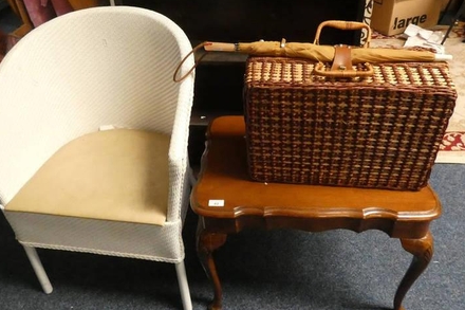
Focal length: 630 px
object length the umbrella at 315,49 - 0.53 m.
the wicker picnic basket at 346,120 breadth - 0.40 m.
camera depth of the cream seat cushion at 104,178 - 1.49 m.
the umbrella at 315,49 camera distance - 1.25 m.
